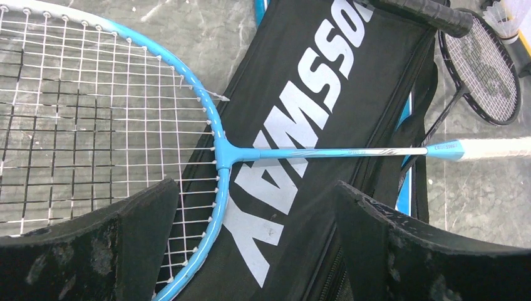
(1) For the black bag at (x=338, y=56) to reach the light-blue-framed racket at (x=108, y=106), which vertical direction in the image does it need to move?
Solution: down
(2) If you use the black bag at (x=338, y=56) as a reference, is the light-blue-framed racket at (x=108, y=106) on the left or the right in the photo?
Solution: left
